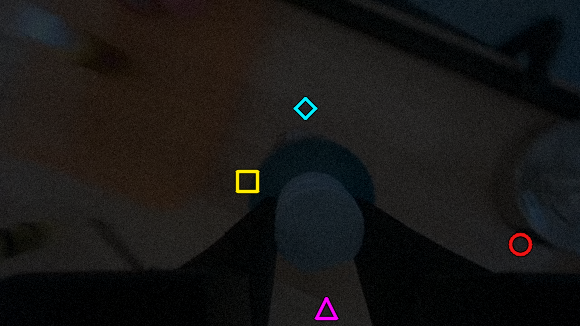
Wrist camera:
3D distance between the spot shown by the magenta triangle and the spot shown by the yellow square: 16.7 centimetres
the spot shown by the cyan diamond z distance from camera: 32.9 centimetres
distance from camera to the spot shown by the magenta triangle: 32.7 centimetres
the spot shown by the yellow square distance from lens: 33.2 centimetres
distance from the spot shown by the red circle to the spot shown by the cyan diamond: 27.5 centimetres
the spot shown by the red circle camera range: 31.5 centimetres
